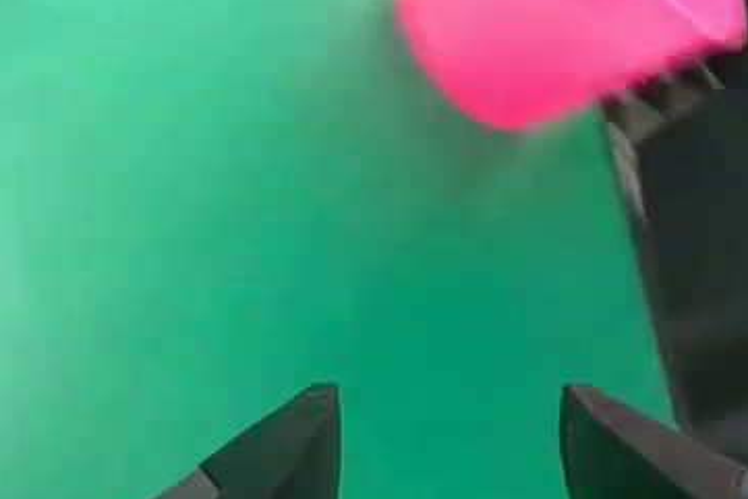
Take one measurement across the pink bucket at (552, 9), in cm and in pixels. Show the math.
Physical span: about 17.0 cm
Edge pixels: (403, 26), (744, 26)
Span in pixels = 744 - 403 = 341 px
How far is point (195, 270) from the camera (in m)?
0.226
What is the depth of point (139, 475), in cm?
19.2
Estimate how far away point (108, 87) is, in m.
0.227
